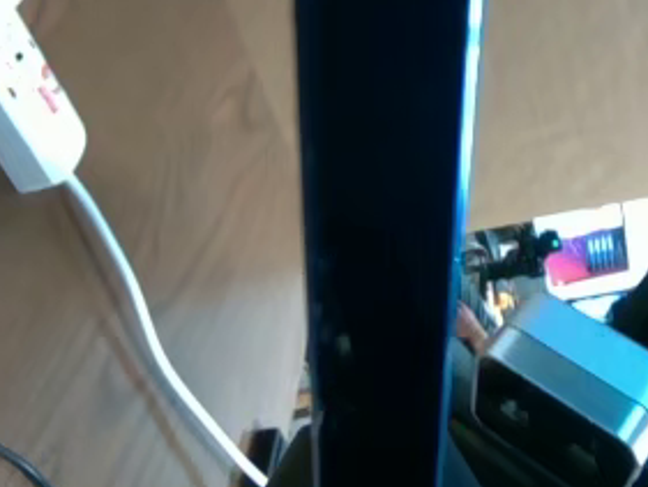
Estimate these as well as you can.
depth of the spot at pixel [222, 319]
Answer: 673 mm
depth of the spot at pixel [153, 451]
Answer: 537 mm
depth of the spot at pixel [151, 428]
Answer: 539 mm
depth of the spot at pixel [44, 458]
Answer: 436 mm
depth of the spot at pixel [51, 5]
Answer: 517 mm
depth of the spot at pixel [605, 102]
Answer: 808 mm
